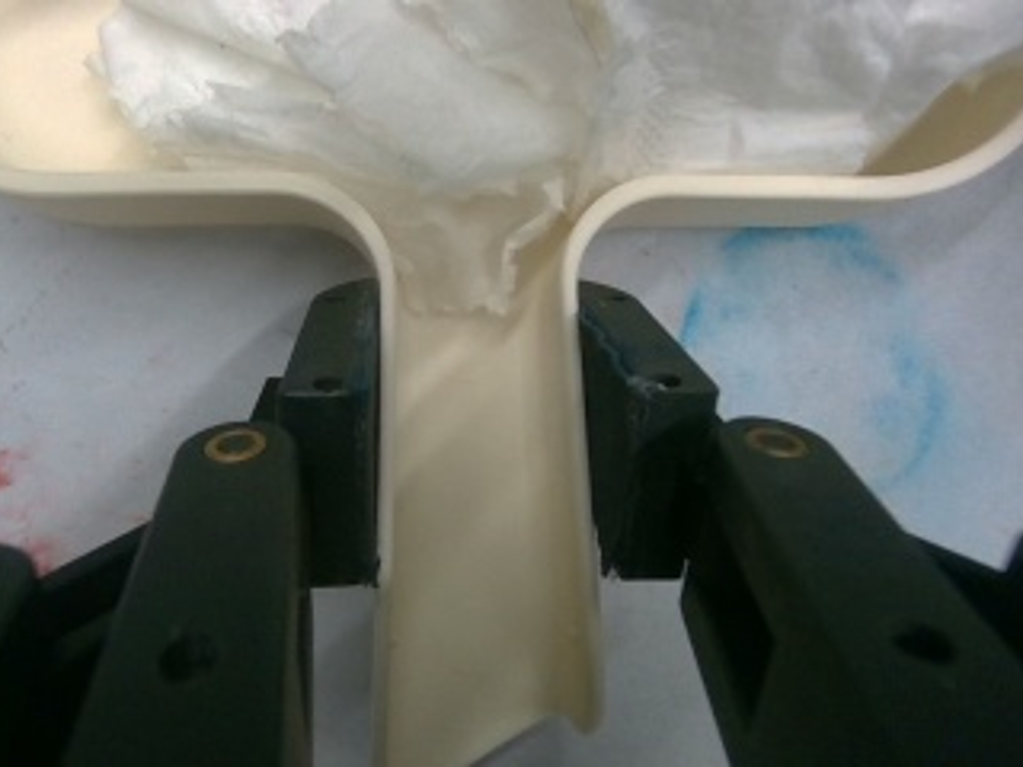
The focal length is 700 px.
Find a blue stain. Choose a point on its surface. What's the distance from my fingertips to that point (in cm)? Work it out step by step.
Where the fingertips would meet: pixel (462, 354), depth ≈ 10.8 cm
Blue stain: pixel (800, 337), depth ≈ 11.4 cm
Forward = object depth - fingertip depth = 11.4 - 10.8 = 0.6 cm
Right of the fingertips ≈ 5.6 cm
Down from the fingertips ≈ -0.3 cm
Total distance = sqrt(forward^2 + right^2 + down^2) = sqrt(0.6^2 + 5.6^2 + (-0.3)^2) = 5.6 cm
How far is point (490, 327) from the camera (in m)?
0.099
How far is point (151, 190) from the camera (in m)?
0.083
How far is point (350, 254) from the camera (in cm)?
10.2
